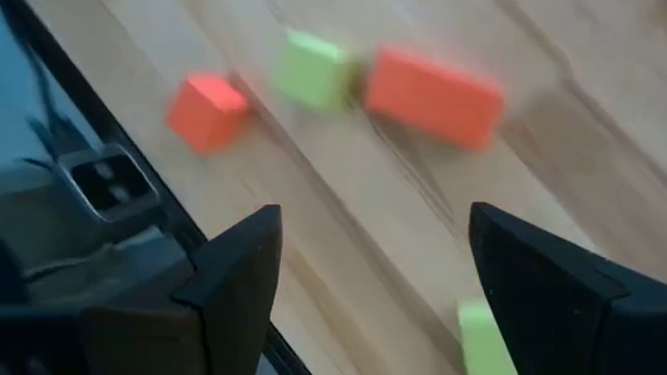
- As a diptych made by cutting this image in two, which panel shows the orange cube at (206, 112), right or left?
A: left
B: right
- A: left
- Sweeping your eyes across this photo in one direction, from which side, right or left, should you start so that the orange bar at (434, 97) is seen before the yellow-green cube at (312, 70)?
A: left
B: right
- B: right
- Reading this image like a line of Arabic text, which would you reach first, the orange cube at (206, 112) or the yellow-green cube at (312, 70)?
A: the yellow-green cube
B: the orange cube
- A: the yellow-green cube
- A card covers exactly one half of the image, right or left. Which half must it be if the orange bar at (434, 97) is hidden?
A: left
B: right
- B: right
